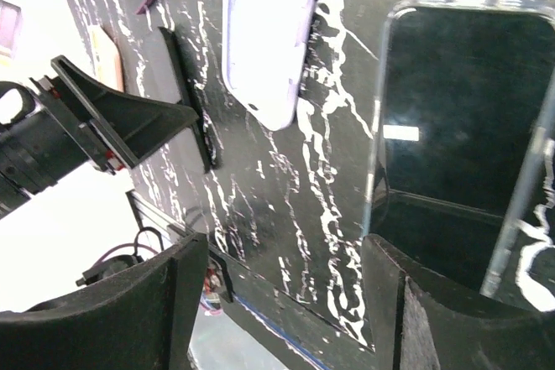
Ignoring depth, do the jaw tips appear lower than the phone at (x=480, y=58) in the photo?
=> Yes.
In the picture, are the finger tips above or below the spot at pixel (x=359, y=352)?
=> In the picture, the finger tips are above the spot at pixel (x=359, y=352).
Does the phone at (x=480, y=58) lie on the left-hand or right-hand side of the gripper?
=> Confirmed: right.
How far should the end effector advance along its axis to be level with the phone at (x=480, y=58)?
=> Approximately 43 millimeters.
